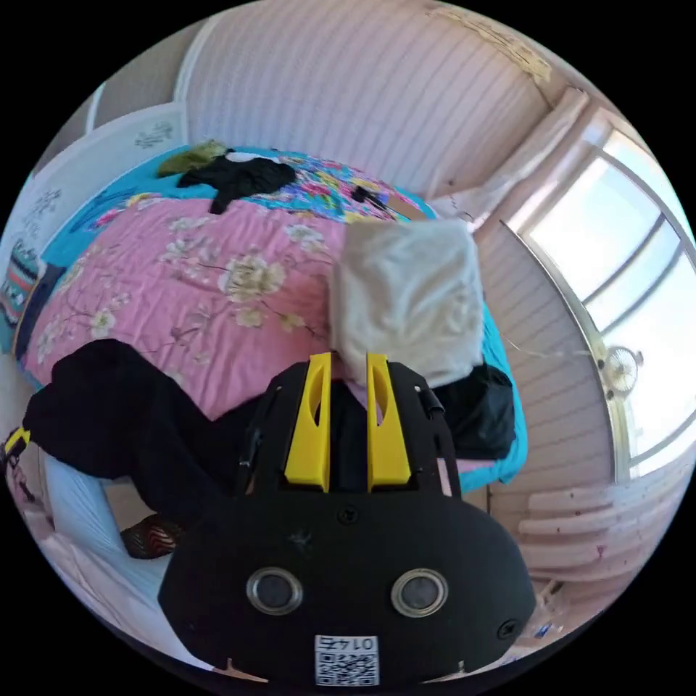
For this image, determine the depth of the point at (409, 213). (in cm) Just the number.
124.2
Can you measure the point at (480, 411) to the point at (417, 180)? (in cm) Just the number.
224.8
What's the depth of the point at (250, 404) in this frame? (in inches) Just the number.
15.8
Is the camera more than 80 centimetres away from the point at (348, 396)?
no
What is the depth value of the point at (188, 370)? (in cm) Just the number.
37.7
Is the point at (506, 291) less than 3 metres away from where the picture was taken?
yes
